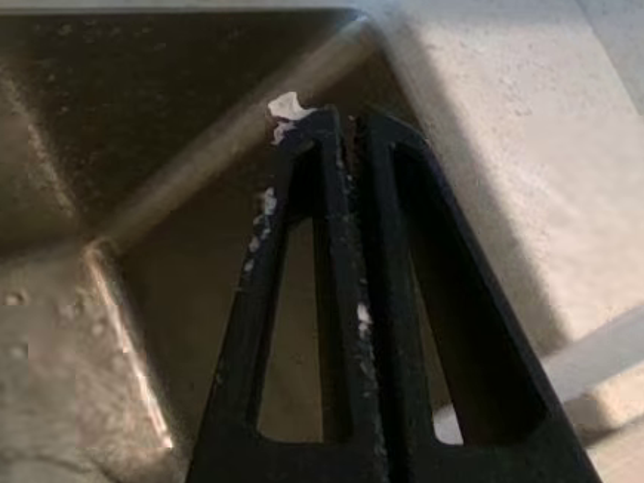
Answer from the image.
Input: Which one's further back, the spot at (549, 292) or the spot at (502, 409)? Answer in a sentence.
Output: Out of the spot at (549, 292) and the spot at (502, 409), the one further from the camera is the spot at (549, 292).
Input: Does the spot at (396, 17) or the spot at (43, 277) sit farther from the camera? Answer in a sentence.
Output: Of the spot at (396, 17) and the spot at (43, 277), the camera is farther from the spot at (43, 277).
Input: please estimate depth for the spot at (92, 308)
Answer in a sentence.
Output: From where the picture was taken, the spot at (92, 308) is about 18.9 inches away.
